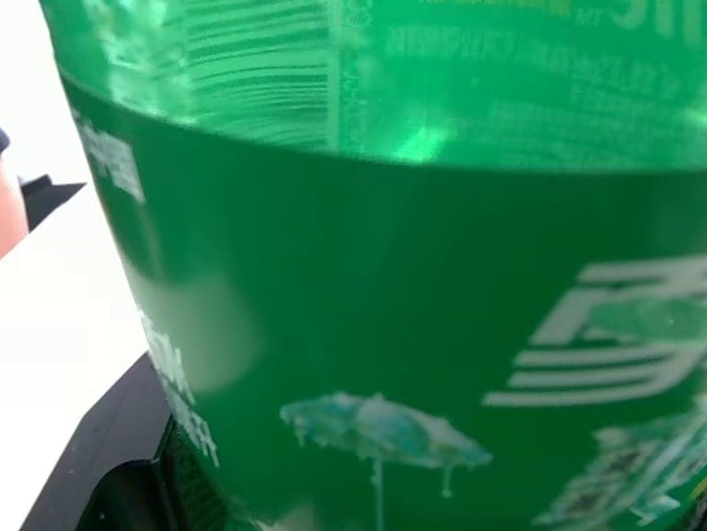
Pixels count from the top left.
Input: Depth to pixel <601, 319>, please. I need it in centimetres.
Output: 4.3 centimetres.
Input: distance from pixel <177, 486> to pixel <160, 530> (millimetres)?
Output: The distance is about 6 millimetres.
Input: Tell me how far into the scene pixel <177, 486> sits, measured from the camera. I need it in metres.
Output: About 0.062 metres.
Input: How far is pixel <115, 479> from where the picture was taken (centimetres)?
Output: It's roughly 5.9 centimetres from the lens.
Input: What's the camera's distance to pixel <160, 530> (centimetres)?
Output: Maybe 6.4 centimetres.
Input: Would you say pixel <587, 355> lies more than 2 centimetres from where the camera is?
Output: Yep
